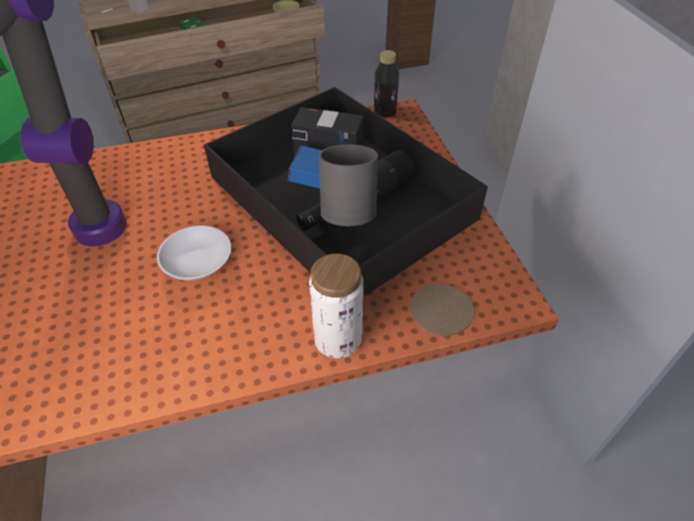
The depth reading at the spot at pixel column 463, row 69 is 2.73 m.
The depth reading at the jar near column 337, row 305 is 0.66 m.
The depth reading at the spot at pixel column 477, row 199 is 0.89 m.
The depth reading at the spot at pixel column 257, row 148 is 1.05 m.
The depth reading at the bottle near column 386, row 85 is 1.10 m.
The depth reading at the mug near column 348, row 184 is 0.79 m.
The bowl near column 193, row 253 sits 0.89 m from the camera.
